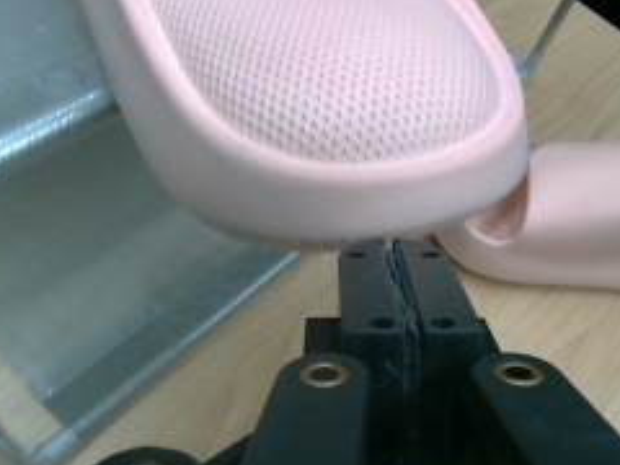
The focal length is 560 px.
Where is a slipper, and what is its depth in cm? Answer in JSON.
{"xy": [595, 228], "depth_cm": 34.6}
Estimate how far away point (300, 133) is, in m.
0.141
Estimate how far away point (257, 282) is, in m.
0.342
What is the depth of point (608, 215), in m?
0.342
